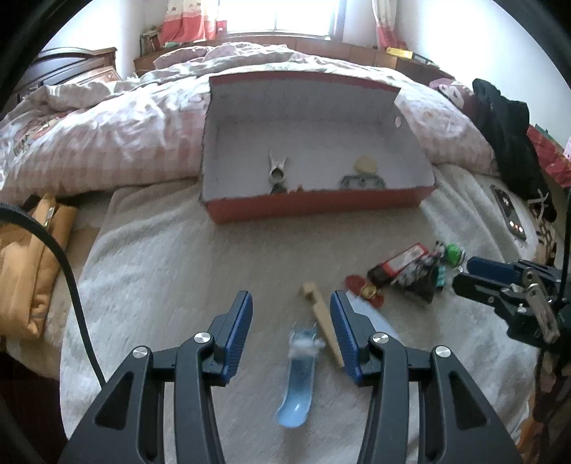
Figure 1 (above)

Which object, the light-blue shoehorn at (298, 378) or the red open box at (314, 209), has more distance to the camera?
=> The red open box is more distant.
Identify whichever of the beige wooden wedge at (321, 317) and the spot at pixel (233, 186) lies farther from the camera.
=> The spot at pixel (233, 186) is more distant.
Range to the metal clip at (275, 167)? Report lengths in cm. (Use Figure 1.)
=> Looks like 25.1 cm.
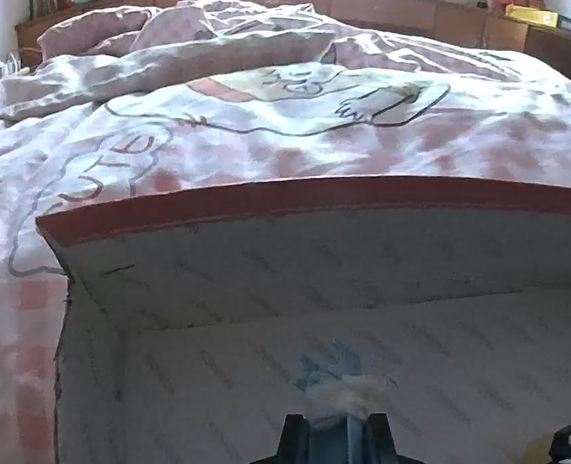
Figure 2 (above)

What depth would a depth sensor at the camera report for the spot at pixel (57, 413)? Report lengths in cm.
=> The spot at pixel (57, 413) sits about 11.3 cm away.
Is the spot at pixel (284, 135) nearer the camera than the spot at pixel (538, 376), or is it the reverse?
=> The spot at pixel (538, 376), I think.
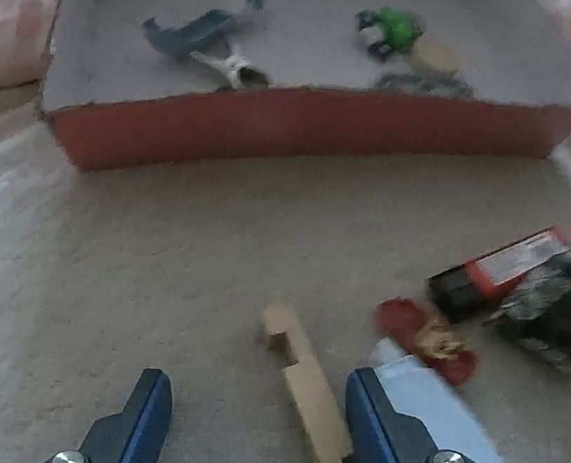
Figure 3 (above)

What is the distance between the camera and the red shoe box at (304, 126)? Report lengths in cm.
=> About 18.1 cm.
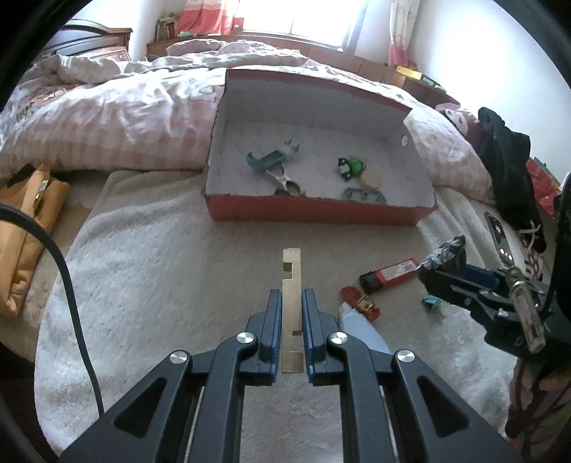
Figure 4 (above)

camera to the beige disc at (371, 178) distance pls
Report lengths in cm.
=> The depth is 27.6 cm.
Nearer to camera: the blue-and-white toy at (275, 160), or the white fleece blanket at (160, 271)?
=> Pretty sure it's the white fleece blanket.
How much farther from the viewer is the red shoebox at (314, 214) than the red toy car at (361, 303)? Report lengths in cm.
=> 5.8 cm.
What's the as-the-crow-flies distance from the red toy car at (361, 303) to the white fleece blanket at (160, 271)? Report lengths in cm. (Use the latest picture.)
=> Roughly 17.6 cm in a straight line.
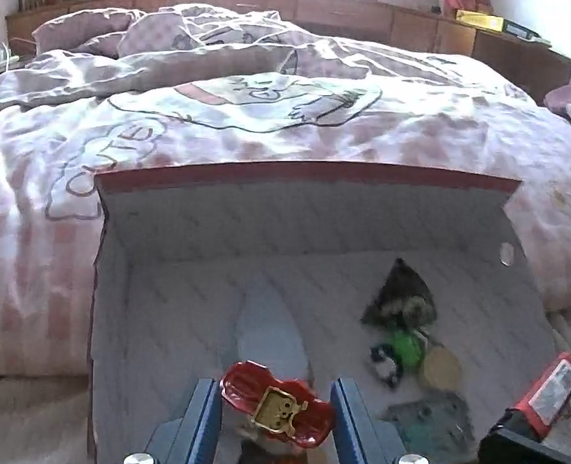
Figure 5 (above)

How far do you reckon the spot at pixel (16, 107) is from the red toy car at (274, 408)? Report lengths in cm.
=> The distance is about 49.3 cm.
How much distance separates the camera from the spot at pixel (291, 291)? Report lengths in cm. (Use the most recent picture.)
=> Roughly 26.3 cm.
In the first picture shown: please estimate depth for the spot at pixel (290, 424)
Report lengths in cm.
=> 9.3 cm from the camera.
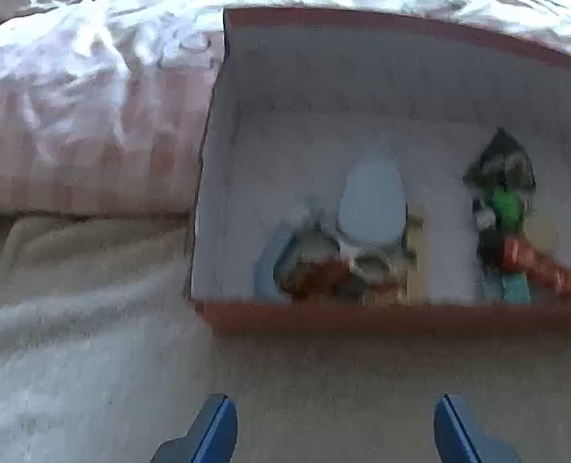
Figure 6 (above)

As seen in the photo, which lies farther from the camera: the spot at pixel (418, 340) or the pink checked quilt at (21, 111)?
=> The pink checked quilt at (21, 111) is further.
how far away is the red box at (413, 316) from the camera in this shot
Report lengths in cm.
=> I'd say 18.4 cm.
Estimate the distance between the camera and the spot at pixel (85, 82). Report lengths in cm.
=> The depth is 29.5 cm.
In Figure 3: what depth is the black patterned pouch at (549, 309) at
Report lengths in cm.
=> Depth: 12.6 cm.
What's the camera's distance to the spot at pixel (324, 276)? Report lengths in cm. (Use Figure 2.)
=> Approximately 17.4 cm.
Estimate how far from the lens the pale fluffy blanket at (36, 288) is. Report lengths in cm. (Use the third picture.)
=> Maybe 14.4 cm.
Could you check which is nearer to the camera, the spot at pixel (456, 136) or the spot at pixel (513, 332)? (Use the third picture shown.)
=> The spot at pixel (513, 332) is nearer the lens.
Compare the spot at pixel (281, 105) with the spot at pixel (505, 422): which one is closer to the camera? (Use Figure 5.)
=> That would be the spot at pixel (505, 422).
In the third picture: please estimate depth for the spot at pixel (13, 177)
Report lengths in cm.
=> Roughly 18.2 cm.
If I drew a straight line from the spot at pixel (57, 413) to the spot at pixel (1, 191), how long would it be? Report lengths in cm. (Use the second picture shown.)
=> 20.7 cm
